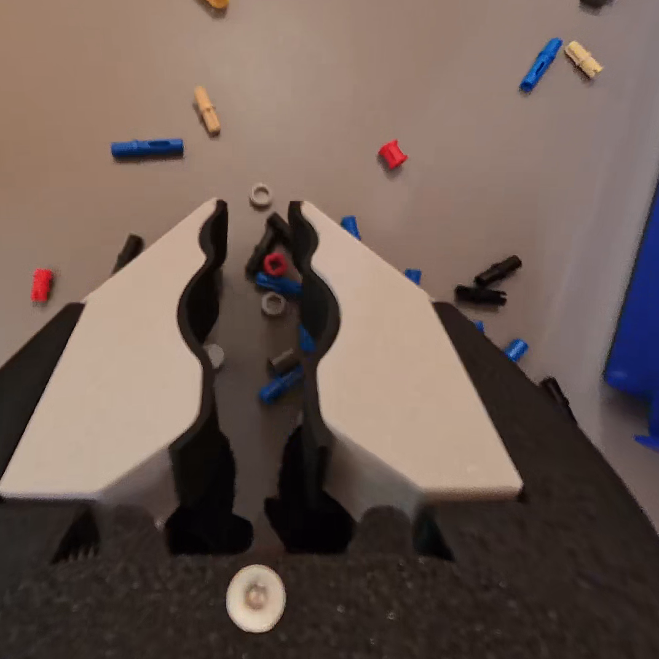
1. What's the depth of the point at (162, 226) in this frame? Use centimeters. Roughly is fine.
16
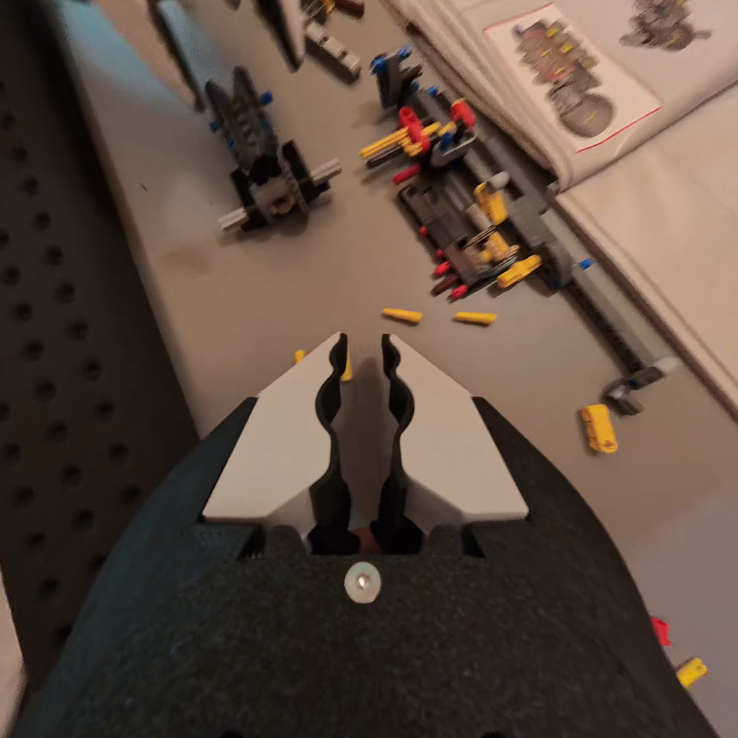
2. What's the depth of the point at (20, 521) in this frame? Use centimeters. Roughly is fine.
14
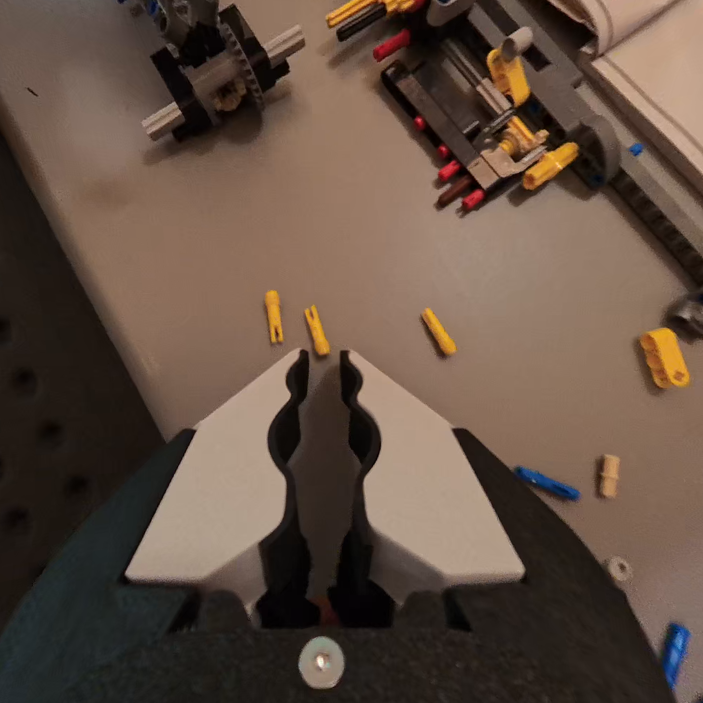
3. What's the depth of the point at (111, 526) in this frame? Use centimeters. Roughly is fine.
7
